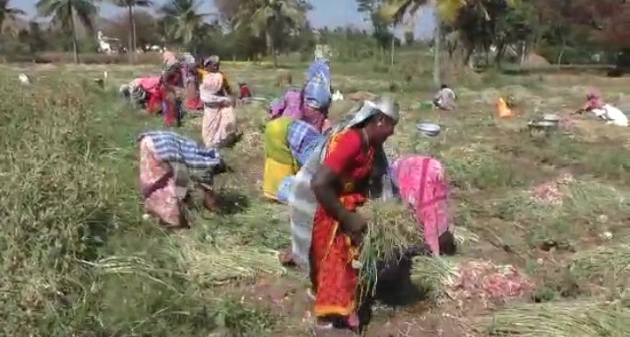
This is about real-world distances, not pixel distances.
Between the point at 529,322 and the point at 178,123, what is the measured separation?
736cm

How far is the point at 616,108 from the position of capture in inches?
527

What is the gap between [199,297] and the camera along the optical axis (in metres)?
3.92

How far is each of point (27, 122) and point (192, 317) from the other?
12.0ft

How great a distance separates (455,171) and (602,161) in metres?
1.78

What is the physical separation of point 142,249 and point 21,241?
0.75m

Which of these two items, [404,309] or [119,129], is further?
[119,129]

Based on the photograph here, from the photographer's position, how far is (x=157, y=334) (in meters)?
3.47

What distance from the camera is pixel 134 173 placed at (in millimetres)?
6367

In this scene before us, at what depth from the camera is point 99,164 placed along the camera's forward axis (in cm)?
609

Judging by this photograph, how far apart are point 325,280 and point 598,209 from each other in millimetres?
3240

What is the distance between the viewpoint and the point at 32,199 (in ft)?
13.4

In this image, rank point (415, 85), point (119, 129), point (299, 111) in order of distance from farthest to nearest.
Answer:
point (415, 85), point (119, 129), point (299, 111)

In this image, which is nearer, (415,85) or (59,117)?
(59,117)

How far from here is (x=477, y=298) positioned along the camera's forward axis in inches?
167

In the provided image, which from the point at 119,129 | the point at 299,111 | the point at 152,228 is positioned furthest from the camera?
the point at 119,129

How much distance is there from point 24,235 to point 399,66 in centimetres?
2662

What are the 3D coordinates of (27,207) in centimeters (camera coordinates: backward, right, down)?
(-399, -146, 20)

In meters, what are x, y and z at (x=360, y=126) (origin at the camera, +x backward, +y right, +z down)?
(-3.59, 0.21, -0.19)

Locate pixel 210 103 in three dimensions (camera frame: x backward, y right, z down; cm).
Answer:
(-906, -120, -75)

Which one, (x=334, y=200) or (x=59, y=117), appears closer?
(x=334, y=200)

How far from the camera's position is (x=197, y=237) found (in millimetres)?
5020

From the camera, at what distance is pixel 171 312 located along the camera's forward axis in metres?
3.60
